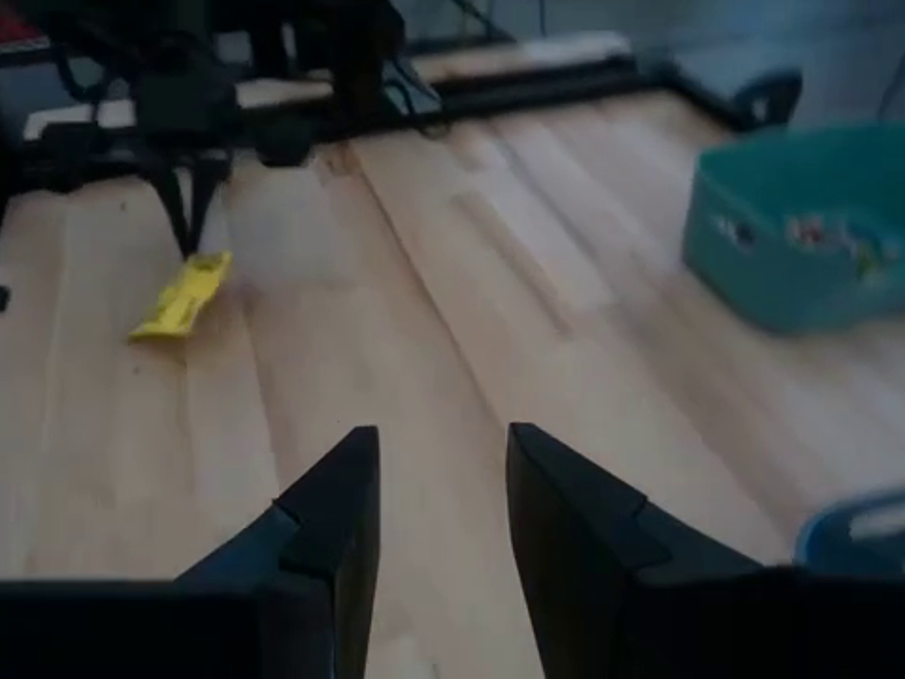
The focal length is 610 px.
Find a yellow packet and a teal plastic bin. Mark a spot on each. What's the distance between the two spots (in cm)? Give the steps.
Yellow packet: pixel (187, 295), depth ≈ 43.6 cm
Teal plastic bin: pixel (828, 232), depth ≈ 48.6 cm
Offset across the image ≈ 50.0 cm
Depth offset = 48.6 - 43.6 = 5.0 cm
Distance = √(offset across the image² + depth offset²) = √(50.0² + 5.0²) = 50.2 cm
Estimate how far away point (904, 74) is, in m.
2.643
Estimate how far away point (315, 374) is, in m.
0.413
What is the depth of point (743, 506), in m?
0.335
